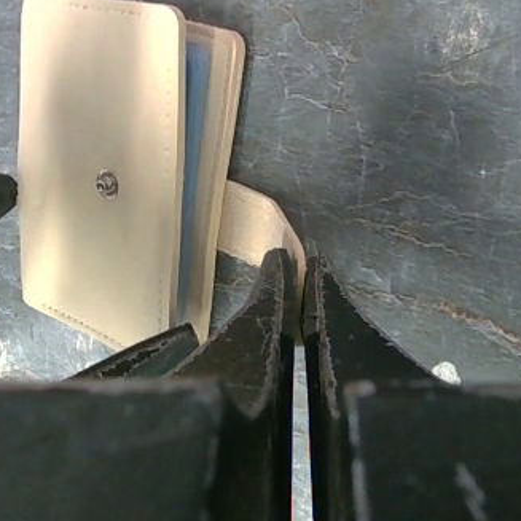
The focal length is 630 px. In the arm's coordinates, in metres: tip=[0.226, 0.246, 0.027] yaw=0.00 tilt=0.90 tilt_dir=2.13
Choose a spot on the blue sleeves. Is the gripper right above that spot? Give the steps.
Blue sleeves: pixel (195, 174)
Where the gripper would land: (335, 252)
Error right in the picture: about -0.037 m
Error up in the picture: about 0.019 m
Picture right, in the arm's axes = (cos(yaw), sin(yaw)) = (cos(0.00), sin(0.00)) = (1.000, 0.000)
Picture up, in the arm's axes = (-sin(yaw), cos(yaw)) = (0.000, 1.000)
Move = error right * picture right + error up * picture up = -0.037 * (1.000, 0.000) + 0.019 * (0.000, 1.000) = (-0.037, 0.019) m
Target = tip + move = (0.226, 0.246) + (-0.037, 0.019) = (0.189, 0.265) m
Length of the move = sqrt((-0.037)^2 + 0.019^2) = 0.042 m
Lined up (within 0.02 m)? 0.042 >= 0.02, so no
